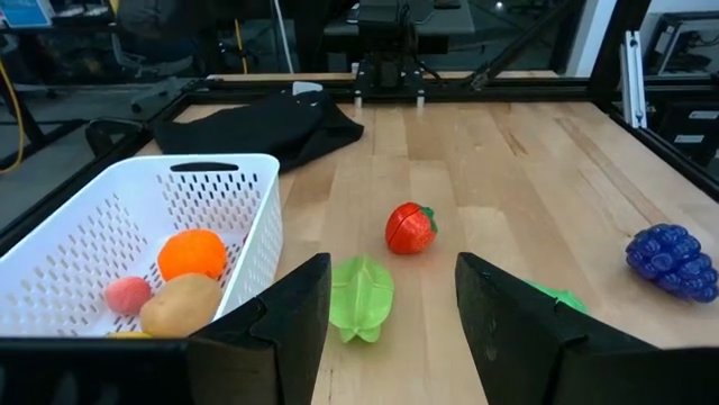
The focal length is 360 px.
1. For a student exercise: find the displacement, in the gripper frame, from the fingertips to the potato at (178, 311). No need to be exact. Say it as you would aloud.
thirteen centimetres left, nine centimetres down, ten centimetres forward
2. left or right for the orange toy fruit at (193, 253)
left
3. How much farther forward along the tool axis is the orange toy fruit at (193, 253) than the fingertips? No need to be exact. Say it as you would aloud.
sixteen centimetres
